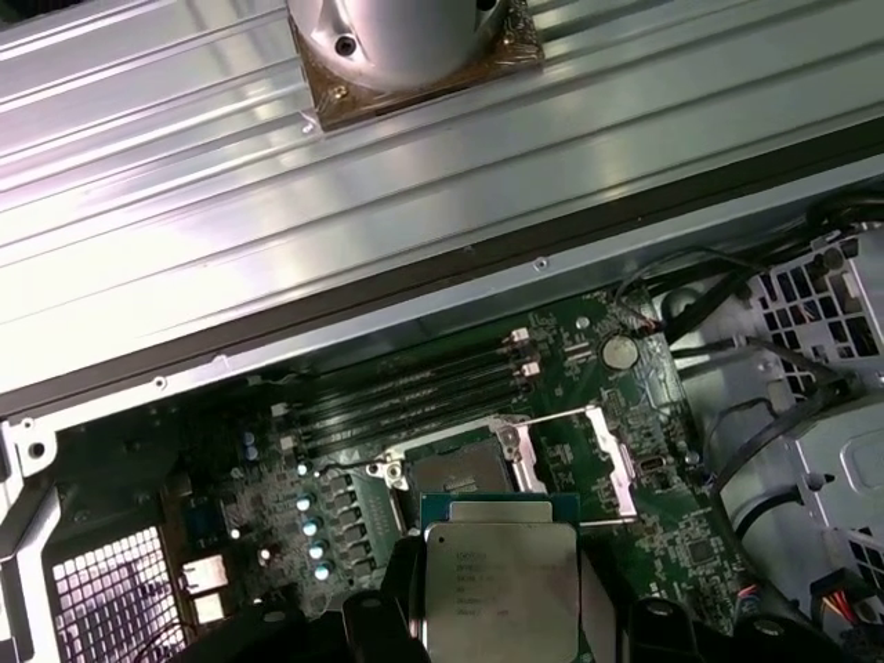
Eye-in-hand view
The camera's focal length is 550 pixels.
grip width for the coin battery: 23 millimetres
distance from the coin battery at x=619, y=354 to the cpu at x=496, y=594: 209 millimetres
